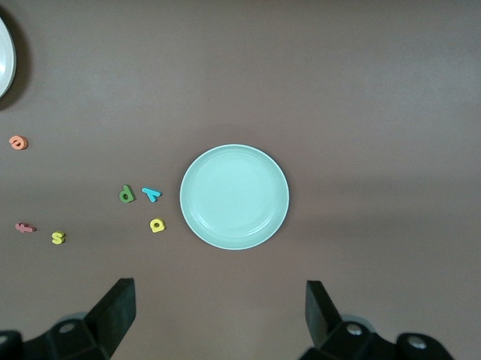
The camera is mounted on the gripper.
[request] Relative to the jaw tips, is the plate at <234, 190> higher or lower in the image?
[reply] In the image, the plate at <234, 190> appears higher than the jaw tips.
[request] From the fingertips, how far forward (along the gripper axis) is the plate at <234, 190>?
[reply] Close to 15.2 in.
